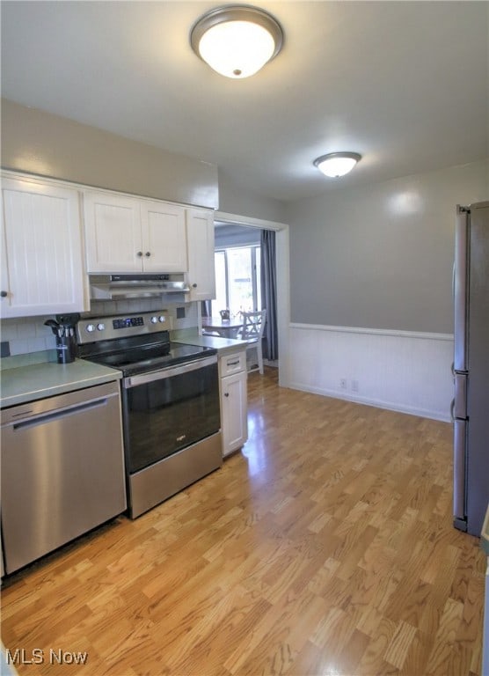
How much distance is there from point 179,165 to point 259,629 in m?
2.93

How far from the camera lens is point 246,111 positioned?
6.99 ft

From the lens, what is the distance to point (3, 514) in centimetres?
171

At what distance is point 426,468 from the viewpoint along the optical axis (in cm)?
276

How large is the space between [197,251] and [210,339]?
2.54ft

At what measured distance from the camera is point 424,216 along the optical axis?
3490 mm

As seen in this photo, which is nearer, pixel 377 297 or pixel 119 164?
pixel 119 164

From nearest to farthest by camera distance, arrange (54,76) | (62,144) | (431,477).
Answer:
1. (54,76)
2. (62,144)
3. (431,477)

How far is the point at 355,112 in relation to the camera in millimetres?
2174

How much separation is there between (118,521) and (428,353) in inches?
125

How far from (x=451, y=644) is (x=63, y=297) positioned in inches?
101

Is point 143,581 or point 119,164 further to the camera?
point 119,164

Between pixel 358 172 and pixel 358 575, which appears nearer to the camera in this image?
pixel 358 575

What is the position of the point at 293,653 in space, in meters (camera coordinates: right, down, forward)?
(0.20, 1.26, 1.43)

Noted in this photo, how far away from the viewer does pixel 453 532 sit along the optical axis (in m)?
2.06

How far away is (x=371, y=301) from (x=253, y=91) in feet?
8.66

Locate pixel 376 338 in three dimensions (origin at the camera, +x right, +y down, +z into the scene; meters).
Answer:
(1.48, 0.00, 3.99)

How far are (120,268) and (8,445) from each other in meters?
1.27

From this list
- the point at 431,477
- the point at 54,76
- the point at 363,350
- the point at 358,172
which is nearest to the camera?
the point at 54,76

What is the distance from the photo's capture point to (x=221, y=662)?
1.40 m

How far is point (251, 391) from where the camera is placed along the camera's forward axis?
478cm

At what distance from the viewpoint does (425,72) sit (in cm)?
179

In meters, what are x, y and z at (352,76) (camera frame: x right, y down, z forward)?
(0.54, -1.32, 1.80)
